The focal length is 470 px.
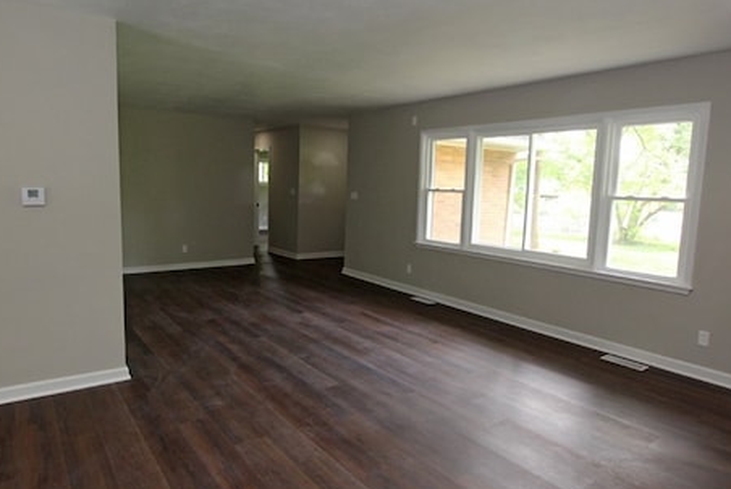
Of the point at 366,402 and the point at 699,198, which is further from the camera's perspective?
the point at 699,198

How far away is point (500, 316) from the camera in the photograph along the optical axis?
5165 millimetres

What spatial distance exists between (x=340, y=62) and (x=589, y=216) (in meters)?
2.67

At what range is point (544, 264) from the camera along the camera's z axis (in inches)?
188

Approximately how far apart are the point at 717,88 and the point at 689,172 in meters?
0.63

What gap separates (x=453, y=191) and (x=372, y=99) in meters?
1.53

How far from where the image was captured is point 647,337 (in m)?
4.07

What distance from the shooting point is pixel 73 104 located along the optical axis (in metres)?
2.91

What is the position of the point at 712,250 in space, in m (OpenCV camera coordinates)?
(2.62, 0.04, 3.71)

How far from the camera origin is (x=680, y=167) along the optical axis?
390 centimetres

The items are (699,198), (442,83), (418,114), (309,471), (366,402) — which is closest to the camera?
(309,471)

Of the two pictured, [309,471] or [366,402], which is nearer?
[309,471]

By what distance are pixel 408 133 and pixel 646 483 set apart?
15.5 ft

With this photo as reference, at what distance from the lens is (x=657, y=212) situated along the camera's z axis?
4.04 metres

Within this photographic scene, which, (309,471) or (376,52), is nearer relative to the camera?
(309,471)

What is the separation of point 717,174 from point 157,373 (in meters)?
4.45

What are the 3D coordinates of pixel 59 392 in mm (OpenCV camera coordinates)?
(-2062, 993, 3032)

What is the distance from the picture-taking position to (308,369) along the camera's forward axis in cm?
365

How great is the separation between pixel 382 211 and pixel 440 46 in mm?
3421

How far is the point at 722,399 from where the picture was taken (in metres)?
3.46

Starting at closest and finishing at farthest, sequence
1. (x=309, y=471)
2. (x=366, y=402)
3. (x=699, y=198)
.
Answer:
(x=309, y=471)
(x=366, y=402)
(x=699, y=198)

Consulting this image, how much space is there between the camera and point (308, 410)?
3.00 meters

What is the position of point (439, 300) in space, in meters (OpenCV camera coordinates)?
(0.90, 0.69, 5.88)
